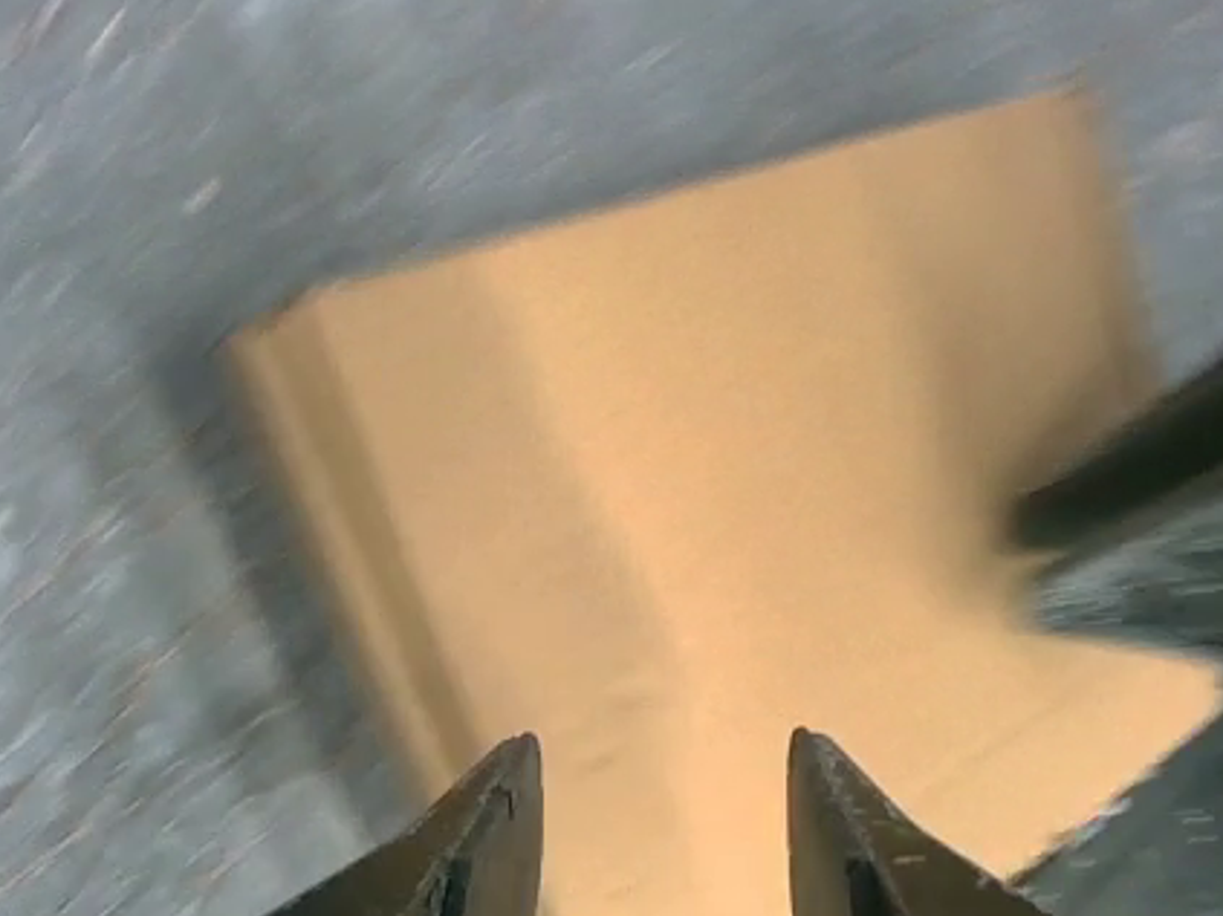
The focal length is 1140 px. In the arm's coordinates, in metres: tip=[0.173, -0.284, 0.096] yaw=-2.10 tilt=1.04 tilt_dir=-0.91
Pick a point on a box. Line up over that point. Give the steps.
Box: at (654, 475)
Going straight down, the gripper lands at: (441, 739)
Gap right in the image: about 0.026 m
Gap up in the image: about 0.047 m
Image right, in the arm's axes = (cos(yaw), sin(yaw)) = (cos(-2.10), sin(-2.10)) = (-0.505, -0.863)
Image up, in the arm's axes = (-sin(yaw), cos(yaw)) = (0.863, -0.505)
Move = gap right * image right + gap up * image up = 0.026 * (-0.505, -0.863) + 0.047 * (0.863, -0.505) = (0.027, -0.046) m
Goal = tip + move = (0.173, -0.284) + (0.027, -0.046) = (0.200, -0.330) m
Distance to move = sqrt(0.027^2 + (-0.046)^2) = 0.053 m
Already lined up (within 0.02 m)? 0.053 >= 0.02, so no
